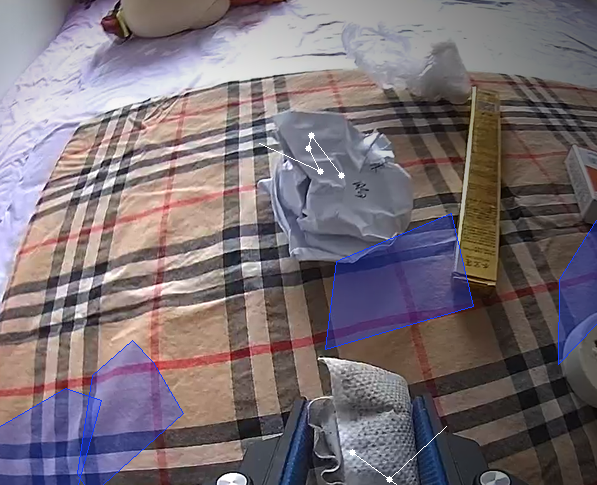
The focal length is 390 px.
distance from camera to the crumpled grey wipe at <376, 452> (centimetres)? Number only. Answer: 9.2
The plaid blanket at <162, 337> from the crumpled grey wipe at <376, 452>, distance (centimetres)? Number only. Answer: 9.9
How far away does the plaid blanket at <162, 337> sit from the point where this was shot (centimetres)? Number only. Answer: 15.2
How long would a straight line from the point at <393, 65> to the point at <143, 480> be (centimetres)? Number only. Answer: 24.7
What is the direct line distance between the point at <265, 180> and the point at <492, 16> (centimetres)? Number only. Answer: 117.3
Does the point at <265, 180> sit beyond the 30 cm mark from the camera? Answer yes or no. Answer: No.
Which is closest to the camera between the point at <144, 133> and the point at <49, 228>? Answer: point at <49, 228>
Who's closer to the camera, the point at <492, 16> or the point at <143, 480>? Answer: point at <143, 480>
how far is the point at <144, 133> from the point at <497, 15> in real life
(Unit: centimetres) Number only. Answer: 117.8
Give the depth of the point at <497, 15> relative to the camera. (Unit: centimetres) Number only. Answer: 95.5
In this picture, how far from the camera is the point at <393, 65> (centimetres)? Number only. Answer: 21.9
